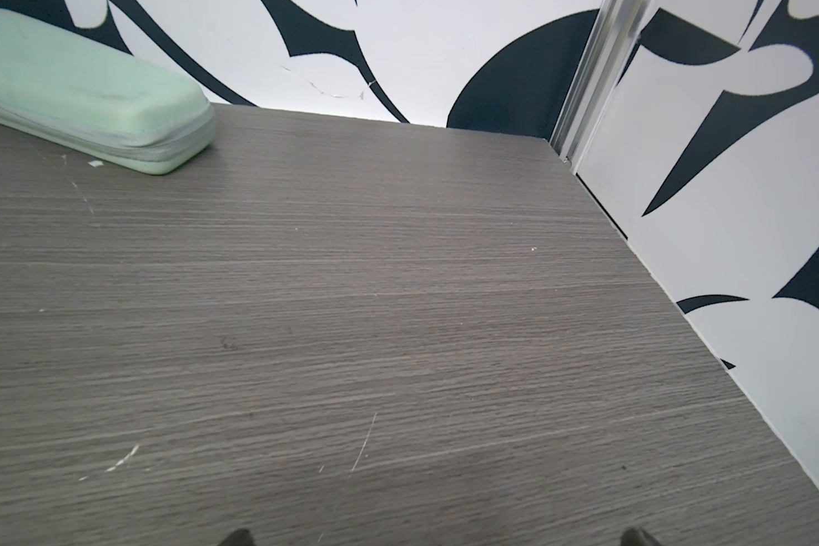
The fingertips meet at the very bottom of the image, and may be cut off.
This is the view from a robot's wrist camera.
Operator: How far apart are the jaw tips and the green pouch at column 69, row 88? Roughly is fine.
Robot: 0.34 meters
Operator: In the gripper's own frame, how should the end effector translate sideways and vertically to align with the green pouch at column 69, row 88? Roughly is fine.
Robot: 0.23 meters left and 0.11 meters up
